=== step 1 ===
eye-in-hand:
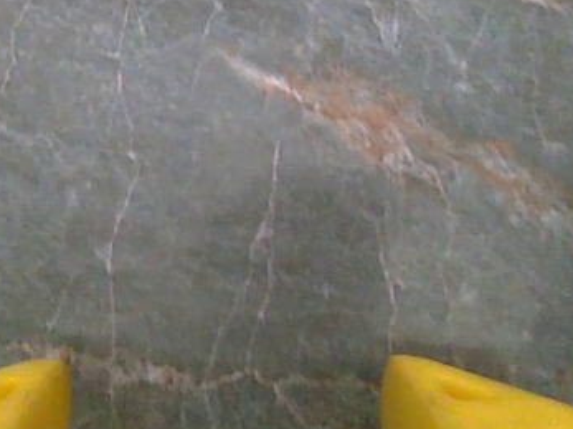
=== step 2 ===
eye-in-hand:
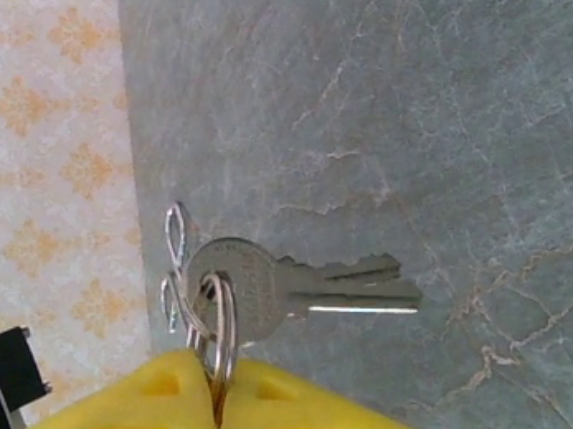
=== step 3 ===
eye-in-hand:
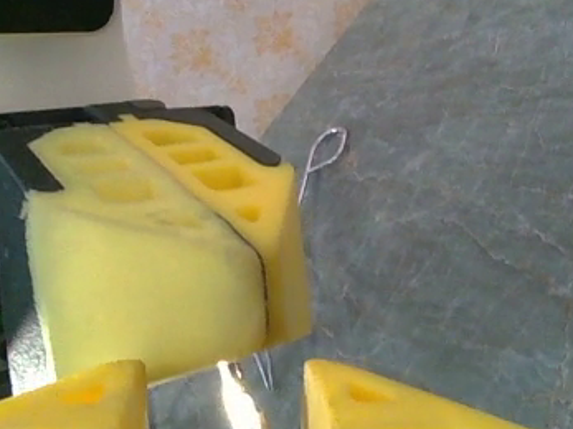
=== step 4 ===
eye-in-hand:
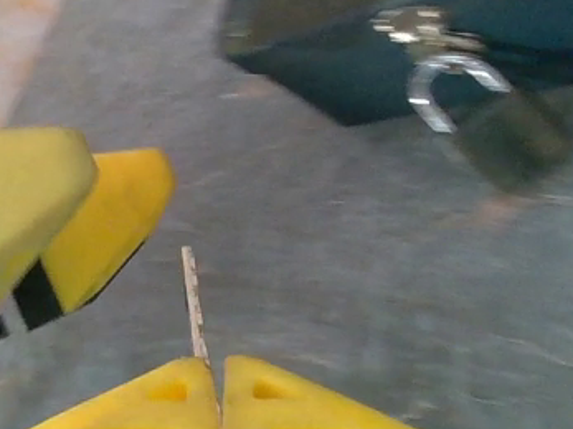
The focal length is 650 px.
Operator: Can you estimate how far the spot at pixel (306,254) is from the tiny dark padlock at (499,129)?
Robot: about 0.105 meters
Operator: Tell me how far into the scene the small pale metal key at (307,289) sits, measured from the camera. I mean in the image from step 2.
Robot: about 0.101 meters
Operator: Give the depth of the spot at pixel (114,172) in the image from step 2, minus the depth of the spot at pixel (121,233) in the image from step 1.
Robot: 0.560 meters
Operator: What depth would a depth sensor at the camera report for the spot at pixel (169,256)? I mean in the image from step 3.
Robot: about 0.091 meters
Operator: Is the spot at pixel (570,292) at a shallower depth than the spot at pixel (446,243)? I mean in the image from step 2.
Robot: yes
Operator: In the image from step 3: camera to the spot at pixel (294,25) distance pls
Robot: about 0.711 meters
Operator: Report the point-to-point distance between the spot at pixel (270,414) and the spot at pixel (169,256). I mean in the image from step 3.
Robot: about 0.364 meters
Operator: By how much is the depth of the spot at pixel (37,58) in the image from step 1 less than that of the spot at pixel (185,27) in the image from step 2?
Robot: 0.314 meters
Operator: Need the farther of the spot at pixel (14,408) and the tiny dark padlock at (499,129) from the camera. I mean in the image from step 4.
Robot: the spot at pixel (14,408)
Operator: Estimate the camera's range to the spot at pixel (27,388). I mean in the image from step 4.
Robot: about 0.417 meters
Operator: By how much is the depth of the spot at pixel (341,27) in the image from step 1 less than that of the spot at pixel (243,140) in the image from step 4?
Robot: 0.243 meters
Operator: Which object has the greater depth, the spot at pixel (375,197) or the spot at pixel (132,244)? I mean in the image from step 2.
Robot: the spot at pixel (132,244)
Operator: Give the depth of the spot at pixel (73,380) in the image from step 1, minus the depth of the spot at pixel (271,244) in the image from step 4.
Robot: -0.205 meters
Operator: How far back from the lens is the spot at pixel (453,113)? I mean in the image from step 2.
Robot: about 0.201 meters
